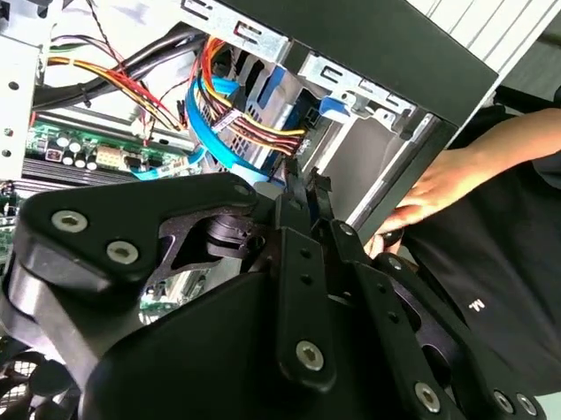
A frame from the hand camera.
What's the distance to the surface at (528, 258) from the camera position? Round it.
0.58 meters
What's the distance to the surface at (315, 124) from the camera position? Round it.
0.20 meters
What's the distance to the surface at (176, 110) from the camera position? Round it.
0.31 meters
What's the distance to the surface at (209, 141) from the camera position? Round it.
0.17 meters
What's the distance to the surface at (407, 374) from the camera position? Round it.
0.07 meters
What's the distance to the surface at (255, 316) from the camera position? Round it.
0.08 meters
